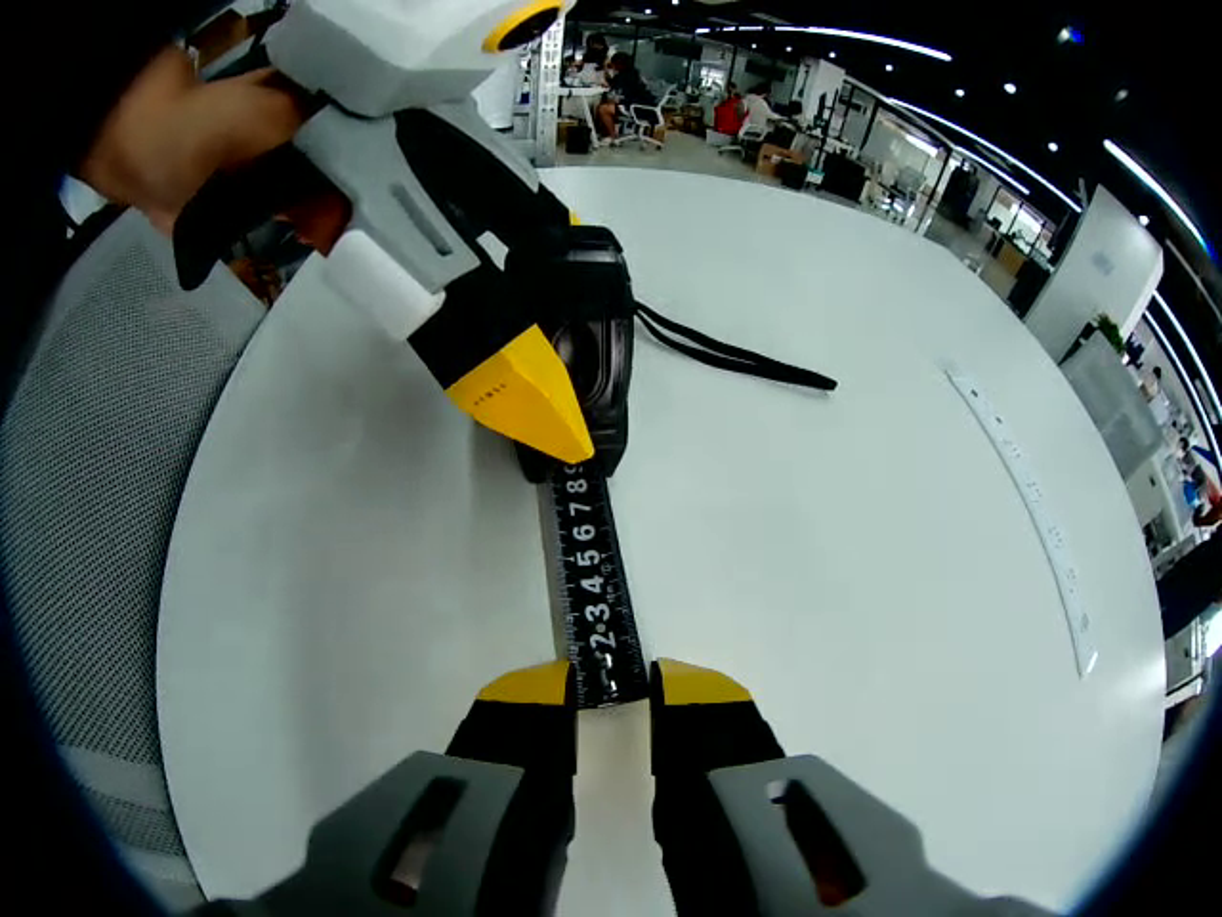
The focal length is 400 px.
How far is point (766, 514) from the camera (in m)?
0.165
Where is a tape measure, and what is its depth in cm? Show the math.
Pixel: (587, 562)
Edges: (557, 592), (625, 577)
Span in pixels = √((625 − 557)² + (592 − 577)²) = 70 px
Real span ≈ 2.3 cm
Depth = focal length × real span / span in pixels = 400 × 2.3 / 70 = 13.1 cm
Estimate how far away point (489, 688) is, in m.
0.083
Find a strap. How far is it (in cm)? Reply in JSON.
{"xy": [711, 352], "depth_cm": 21.9}
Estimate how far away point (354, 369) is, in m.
0.192
